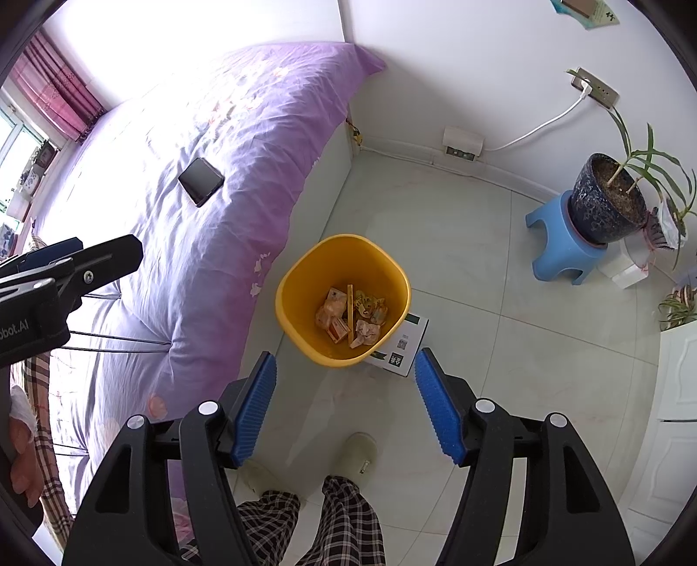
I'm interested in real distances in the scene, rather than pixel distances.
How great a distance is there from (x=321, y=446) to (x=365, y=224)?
0.752m

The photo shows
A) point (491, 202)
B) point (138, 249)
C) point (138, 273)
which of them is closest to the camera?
point (138, 249)

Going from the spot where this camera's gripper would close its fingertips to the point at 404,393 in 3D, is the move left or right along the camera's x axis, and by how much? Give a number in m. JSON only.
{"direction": "right", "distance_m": 0.166}

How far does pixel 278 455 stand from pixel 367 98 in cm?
122.7

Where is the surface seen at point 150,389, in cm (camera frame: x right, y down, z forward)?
(-34.1, 17.8, 34.6)

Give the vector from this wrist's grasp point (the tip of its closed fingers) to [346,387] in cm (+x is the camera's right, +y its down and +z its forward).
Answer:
(-0.6, 26.4, 63.2)

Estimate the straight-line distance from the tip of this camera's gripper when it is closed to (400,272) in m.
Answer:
0.342

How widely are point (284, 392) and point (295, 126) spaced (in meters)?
0.736

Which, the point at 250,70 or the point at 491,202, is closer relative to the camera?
the point at 250,70

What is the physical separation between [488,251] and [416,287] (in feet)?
0.963

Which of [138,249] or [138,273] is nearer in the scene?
[138,249]

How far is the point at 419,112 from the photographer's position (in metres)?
0.748

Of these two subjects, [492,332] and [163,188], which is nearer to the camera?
[163,188]

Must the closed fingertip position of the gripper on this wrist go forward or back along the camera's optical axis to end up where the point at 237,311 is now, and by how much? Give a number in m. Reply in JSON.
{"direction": "forward", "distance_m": 0.326}

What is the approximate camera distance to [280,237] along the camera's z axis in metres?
0.510

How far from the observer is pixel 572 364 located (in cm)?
66.6

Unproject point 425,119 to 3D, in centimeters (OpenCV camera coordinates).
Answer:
(26.8, -58.0, 76.7)

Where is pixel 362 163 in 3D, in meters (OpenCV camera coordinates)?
(0.059, -0.501, 1.003)

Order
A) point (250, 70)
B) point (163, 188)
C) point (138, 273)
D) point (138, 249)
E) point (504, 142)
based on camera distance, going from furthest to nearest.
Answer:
point (504, 142)
point (250, 70)
point (163, 188)
point (138, 273)
point (138, 249)

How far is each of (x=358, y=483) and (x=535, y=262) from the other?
913mm

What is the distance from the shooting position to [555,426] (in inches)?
2.38

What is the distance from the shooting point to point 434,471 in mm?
641

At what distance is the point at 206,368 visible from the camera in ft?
1.321

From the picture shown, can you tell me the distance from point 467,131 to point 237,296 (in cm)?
87.4

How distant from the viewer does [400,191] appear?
3.095 ft

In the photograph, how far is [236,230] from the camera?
16.79 inches

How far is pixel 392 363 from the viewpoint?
0.633m
